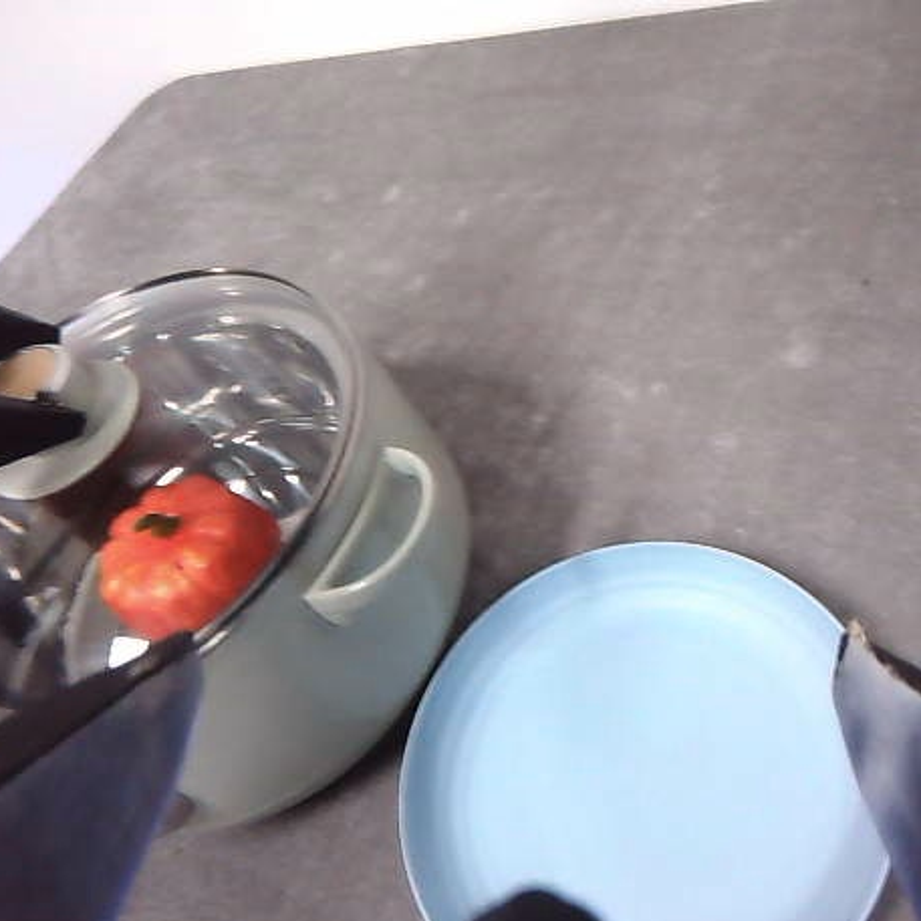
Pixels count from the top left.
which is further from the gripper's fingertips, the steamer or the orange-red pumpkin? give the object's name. the orange-red pumpkin
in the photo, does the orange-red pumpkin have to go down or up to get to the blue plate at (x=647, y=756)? down
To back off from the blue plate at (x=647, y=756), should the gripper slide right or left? left
